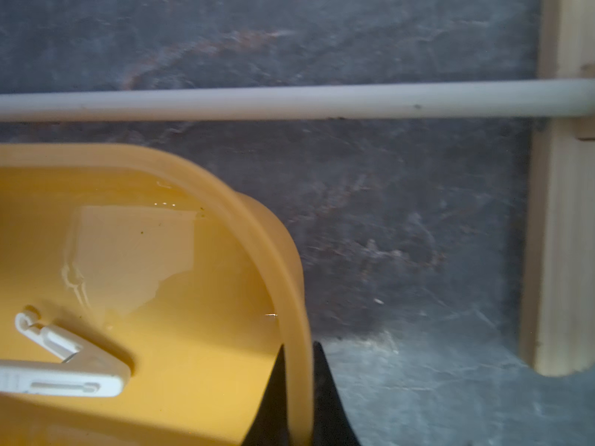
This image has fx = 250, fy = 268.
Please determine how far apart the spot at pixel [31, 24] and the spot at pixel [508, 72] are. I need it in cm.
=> About 26.6 centimeters.
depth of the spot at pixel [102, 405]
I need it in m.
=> About 0.146 meters.
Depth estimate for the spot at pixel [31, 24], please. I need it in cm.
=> About 14.6 centimeters.
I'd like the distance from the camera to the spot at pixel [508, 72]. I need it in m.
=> About 0.118 meters.
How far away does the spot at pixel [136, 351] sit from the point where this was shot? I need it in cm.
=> About 14.1 centimeters.
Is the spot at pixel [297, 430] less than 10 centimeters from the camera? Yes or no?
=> Yes.
